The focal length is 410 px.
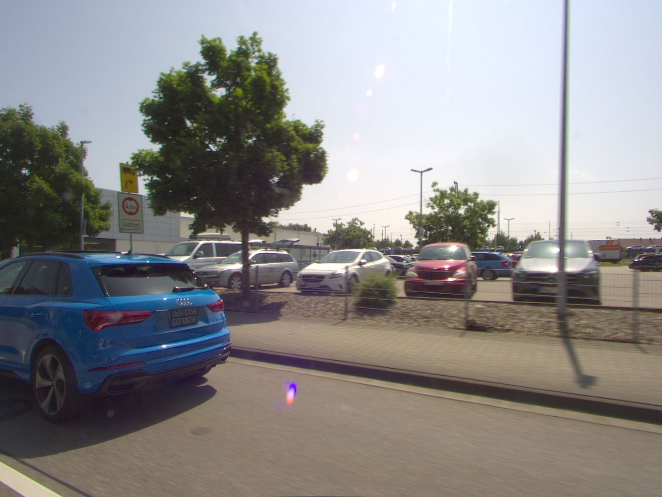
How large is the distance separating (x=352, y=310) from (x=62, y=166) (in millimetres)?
14329

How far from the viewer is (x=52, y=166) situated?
17540 millimetres

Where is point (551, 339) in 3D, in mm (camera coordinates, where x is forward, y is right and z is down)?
(6824, 3647, 1454)

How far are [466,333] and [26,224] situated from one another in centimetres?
1781

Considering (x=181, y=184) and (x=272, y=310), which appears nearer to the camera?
(x=272, y=310)

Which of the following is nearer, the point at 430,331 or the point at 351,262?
the point at 430,331

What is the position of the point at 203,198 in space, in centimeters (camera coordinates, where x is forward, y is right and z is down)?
(1033, -327, -123)

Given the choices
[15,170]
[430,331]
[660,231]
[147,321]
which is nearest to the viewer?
[147,321]

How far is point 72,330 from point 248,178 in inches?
297

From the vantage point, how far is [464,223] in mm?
28948

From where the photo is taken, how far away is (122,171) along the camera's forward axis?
12.9 meters

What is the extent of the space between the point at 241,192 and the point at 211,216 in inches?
75.1

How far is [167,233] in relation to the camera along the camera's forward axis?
144 ft

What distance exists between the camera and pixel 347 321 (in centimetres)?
877

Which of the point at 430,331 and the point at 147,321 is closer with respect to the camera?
the point at 147,321

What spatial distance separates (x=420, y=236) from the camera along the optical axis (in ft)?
81.6

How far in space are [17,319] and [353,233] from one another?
1833 inches

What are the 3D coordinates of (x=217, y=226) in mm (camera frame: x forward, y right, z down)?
(12952, -3665, -668)

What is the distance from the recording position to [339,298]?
424 inches

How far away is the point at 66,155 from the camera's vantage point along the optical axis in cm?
1733

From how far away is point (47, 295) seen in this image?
13.2 feet

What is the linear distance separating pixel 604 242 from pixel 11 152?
6892cm

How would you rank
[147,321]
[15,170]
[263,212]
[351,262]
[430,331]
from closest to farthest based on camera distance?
[147,321] < [430,331] < [263,212] < [351,262] < [15,170]
